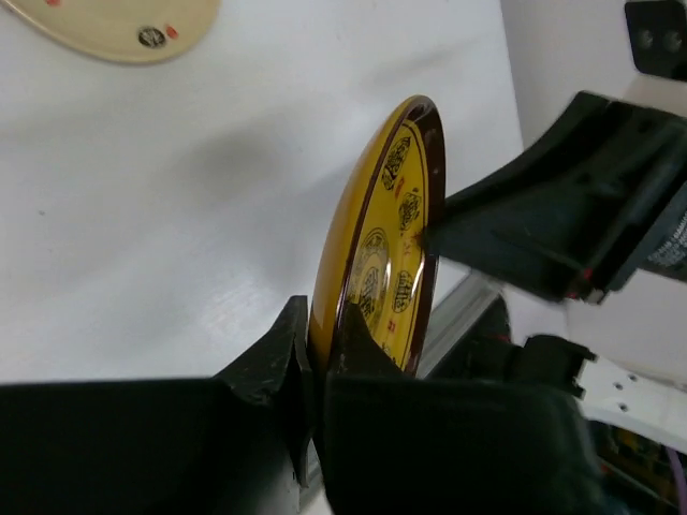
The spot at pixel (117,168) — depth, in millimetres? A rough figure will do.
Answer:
278
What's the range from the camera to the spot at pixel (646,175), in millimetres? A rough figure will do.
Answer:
179
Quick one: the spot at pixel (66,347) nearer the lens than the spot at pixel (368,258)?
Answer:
no
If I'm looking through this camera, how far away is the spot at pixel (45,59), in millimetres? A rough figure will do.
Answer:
246
